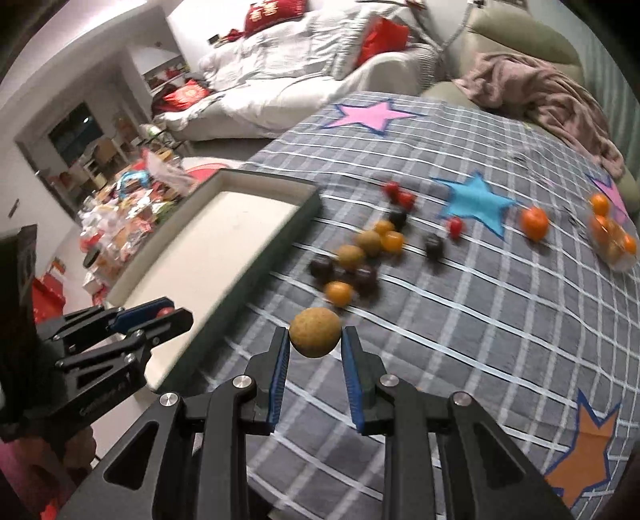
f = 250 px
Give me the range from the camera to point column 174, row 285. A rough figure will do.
Roughly 0.28 m from the viewpoint.
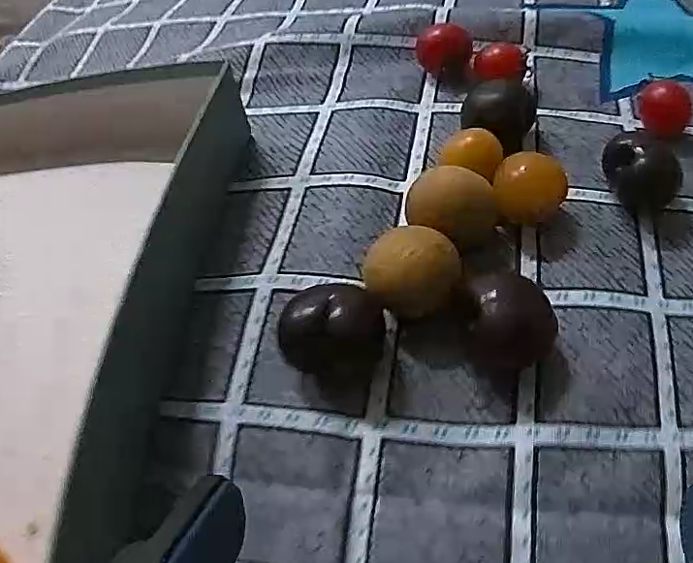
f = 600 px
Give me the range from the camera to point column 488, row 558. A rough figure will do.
Roughly 0.13 m from the viewpoint.
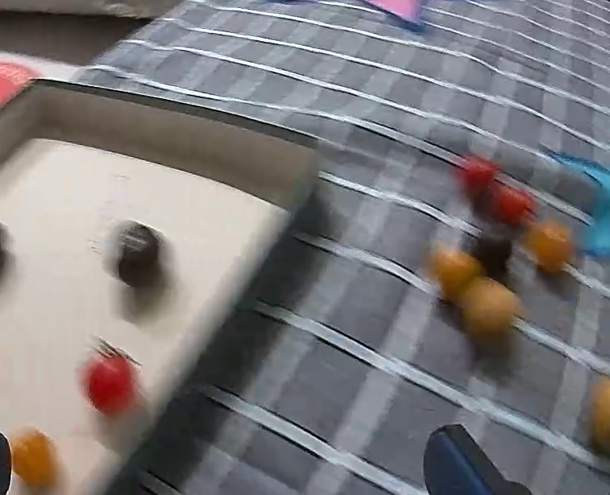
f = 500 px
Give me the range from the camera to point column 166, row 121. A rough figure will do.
Roughly 0.26 m from the viewpoint.
